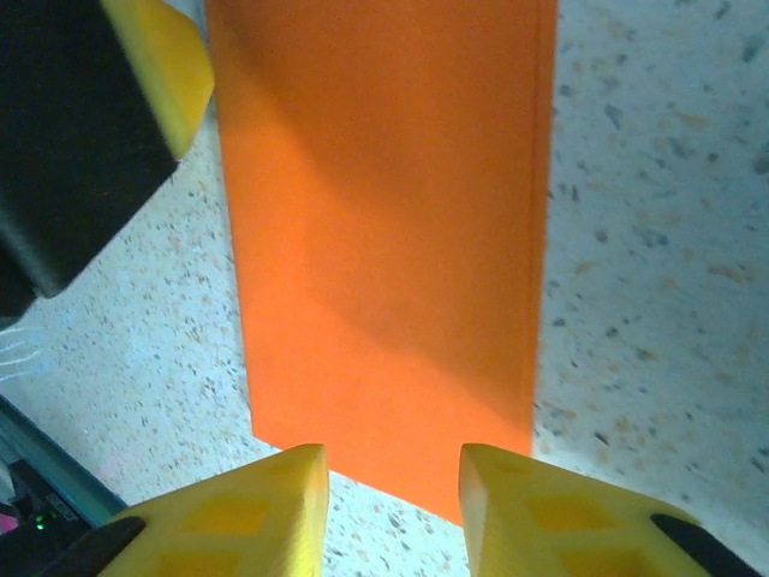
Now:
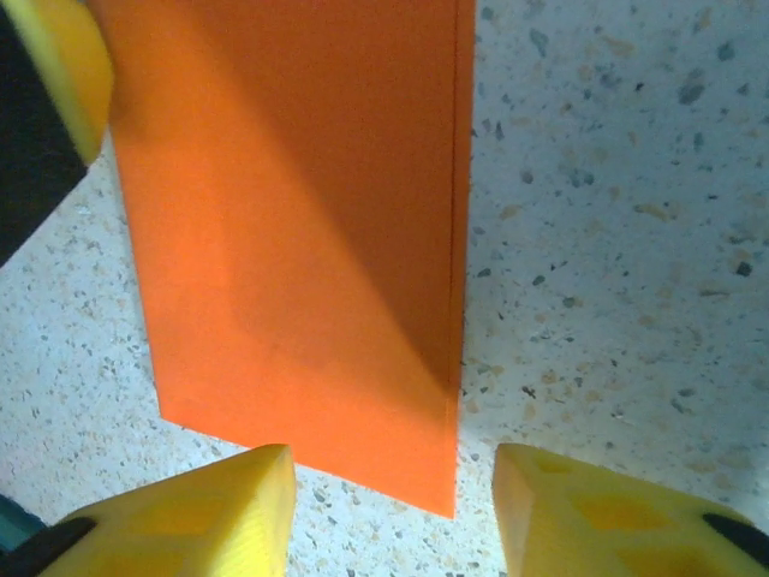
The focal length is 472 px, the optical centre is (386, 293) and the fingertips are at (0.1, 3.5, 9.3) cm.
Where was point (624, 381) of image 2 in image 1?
[699, 435]
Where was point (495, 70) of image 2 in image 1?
[572, 140]
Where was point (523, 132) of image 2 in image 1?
[598, 196]
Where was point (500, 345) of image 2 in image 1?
[573, 391]
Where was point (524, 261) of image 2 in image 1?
[598, 314]
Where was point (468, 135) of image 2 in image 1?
[544, 195]
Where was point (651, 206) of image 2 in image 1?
[726, 268]
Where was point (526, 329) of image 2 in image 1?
[600, 378]
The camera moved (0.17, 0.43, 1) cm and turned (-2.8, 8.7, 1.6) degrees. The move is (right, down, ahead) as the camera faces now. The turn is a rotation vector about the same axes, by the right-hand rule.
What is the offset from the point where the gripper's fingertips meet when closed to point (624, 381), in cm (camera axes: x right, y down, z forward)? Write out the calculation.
Same point in image 1: (699, 435)
Lens distortion: small, but the parallax is too slight for a reliable depth
Depth by eye: about 8.3 cm
Right of the camera = (x - centre x) * depth / focal length = (624 - 386) * 8.3 / 472 = 4.2 cm
Down from the camera = (y - centre y) * depth / focal length = (381 - 293) * 8.3 / 472 = 1.5 cm
From the fingertips = (right, down, depth) - fingertips = (4.2, 1.5, 8.3) - (0.1, 3.5, 9.3) = (4.1, -2.0, -1.0) cm
Between the fingers? no
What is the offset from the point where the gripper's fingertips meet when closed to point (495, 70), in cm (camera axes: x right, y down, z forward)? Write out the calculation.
Same point in image 1: (572, 140)
Lens distortion: small
Without the rotation = (572, 140) rotated by (2.8, -8.7, -1.6) degrees = (491, 118)
Parallax in y = 118 - 70 = 48 px
Pixels from centre = 118 - 293 = -175 px
Depth = (focal length * move down - pixels from centre * move ahead) / parallax = (472 * 0.43 - (-175) * 1) / 48 = (202.96 - (-175)) / 48 = 377.96 / 48 = 7.9 cm
Right of the camera = (x - centre x) * depth / focal length = (495 - 386) * 7.9 / 472 = 1.8 cm
Down from the camera = (y - centre y) * depth / focal length = (70 - 293) * 7.9 / 472 = -3.7 cm
From the fingertips = (right, down, depth) - fingertips = (1.8, -3.7, 7.9) - (0.1, 3.5, 9.3) = (1.7, -7.2, -1.4) cm
Between the fingers? no
